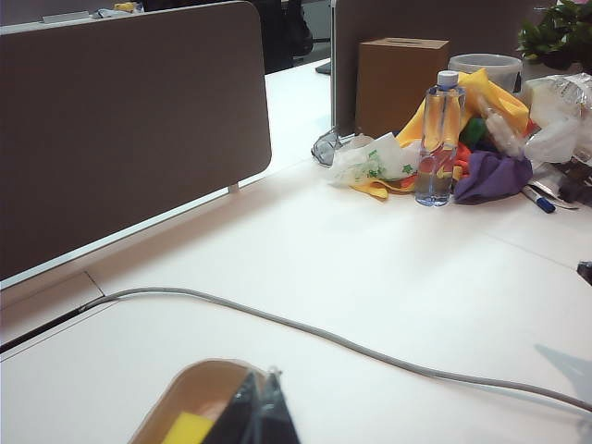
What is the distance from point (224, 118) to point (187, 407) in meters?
0.48

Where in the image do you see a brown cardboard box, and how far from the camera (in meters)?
(400, 82), 0.862 meters

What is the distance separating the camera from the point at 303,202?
0.81 m

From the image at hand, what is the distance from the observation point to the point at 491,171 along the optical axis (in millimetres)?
746

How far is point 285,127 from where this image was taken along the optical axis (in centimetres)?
115.3

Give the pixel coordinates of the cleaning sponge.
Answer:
(188, 431)

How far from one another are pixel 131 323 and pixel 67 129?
275 millimetres

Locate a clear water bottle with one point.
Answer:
(438, 139)

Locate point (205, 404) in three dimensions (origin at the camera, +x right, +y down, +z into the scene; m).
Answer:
(-0.103, 0.191, 0.444)

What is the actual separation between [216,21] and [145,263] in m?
0.39

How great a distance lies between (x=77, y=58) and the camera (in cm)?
54.2

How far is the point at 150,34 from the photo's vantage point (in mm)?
590

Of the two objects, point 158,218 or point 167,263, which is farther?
point 158,218

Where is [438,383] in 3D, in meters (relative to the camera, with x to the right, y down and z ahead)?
(0.148, 0.176, 0.464)

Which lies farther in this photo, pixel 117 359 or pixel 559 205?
pixel 559 205

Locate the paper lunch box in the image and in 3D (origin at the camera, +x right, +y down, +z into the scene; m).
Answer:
(176,398), at (-0.128, 0.175, 0.422)

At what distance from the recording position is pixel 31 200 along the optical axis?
1.901 feet

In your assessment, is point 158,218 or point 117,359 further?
point 158,218

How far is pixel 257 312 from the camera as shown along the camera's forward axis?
565 mm

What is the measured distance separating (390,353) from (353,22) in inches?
26.71

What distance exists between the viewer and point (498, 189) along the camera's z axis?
0.76 m
